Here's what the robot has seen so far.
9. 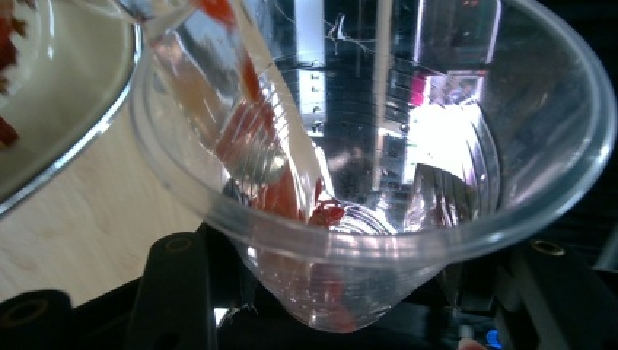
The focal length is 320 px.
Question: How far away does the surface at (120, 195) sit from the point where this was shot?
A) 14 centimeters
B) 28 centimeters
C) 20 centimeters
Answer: B

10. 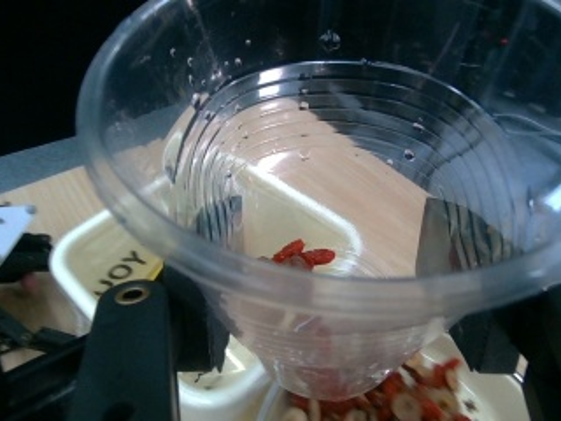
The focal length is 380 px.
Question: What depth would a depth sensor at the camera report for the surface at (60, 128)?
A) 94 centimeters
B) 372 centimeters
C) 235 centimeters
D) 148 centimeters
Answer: D

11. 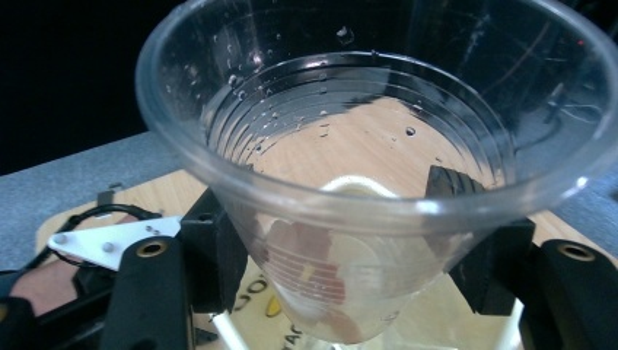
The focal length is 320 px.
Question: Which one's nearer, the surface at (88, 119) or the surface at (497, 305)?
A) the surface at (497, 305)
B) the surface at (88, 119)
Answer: A

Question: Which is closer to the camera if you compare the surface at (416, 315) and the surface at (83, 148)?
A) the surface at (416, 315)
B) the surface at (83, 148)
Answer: A

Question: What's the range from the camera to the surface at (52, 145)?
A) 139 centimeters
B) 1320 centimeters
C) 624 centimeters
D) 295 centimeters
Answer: A

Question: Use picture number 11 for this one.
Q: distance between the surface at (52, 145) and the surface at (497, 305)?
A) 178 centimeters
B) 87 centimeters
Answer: A

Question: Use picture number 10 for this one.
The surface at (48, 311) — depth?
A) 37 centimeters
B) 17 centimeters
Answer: A

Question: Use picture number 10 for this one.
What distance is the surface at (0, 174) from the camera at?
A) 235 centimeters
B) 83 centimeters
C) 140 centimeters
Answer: C

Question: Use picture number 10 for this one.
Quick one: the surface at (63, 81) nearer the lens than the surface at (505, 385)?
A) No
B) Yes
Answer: A

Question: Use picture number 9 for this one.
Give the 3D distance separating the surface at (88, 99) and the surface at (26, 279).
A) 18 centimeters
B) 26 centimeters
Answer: A

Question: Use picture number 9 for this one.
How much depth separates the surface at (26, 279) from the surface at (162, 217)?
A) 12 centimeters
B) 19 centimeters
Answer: A

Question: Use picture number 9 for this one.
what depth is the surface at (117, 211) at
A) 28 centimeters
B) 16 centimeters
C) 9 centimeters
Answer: A

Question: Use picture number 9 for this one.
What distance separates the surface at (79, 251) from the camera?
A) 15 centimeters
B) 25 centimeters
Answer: B

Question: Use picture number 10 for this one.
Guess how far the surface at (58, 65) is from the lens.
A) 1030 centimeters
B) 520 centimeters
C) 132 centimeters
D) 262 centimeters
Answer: C

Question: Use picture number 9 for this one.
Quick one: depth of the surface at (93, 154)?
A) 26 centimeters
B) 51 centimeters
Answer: A

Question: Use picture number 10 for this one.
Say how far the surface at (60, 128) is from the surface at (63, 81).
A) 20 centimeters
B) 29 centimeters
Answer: A

